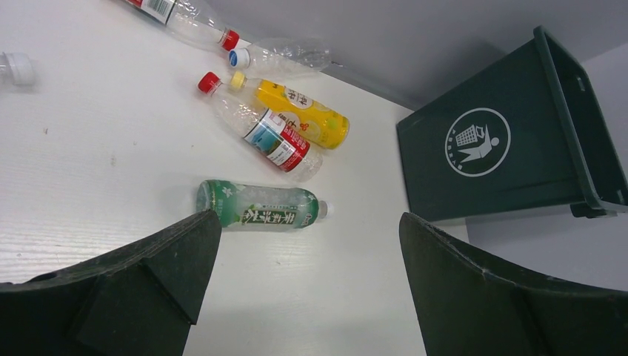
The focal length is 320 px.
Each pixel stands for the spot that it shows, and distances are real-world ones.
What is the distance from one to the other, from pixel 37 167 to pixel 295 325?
393mm

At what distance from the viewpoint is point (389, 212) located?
0.702 meters

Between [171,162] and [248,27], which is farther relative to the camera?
[248,27]

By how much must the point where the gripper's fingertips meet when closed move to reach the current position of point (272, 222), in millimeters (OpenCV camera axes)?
(-62, 42, 317)

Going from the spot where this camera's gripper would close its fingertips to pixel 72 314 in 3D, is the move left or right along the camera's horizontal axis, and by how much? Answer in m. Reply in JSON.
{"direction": "left", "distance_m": 0.042}

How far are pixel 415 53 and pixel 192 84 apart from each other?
0.477 meters

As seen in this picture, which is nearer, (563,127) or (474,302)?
(474,302)

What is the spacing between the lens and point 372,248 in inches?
25.29

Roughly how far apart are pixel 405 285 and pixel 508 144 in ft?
1.114

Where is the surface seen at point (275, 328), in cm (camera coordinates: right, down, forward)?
(-6.4, 21.7, 47.6)

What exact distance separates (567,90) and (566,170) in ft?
1.088

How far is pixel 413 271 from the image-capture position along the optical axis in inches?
5.02

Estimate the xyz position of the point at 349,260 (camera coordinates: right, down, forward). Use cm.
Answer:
(5.9, 14.7, 59.8)

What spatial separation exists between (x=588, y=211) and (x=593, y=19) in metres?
0.399

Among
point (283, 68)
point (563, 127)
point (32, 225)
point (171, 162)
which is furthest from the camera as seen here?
point (283, 68)

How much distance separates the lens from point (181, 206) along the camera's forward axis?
441 millimetres

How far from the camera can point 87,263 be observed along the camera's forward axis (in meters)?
0.084

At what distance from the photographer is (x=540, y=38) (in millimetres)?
529

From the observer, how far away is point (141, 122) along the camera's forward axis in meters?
0.438

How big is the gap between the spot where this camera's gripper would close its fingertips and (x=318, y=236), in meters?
0.428

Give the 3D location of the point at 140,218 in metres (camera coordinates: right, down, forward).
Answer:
(-0.226, 0.047, 0.406)

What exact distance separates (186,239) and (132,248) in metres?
0.019

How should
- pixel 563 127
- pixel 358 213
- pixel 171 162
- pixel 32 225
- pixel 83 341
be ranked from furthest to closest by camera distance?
pixel 358 213 > pixel 563 127 > pixel 171 162 > pixel 32 225 > pixel 83 341

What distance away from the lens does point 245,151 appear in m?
0.525

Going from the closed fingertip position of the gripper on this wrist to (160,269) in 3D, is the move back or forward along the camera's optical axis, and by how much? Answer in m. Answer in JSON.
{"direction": "back", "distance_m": 0.055}

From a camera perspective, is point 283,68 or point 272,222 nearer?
point 272,222

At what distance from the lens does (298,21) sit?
1.957ft
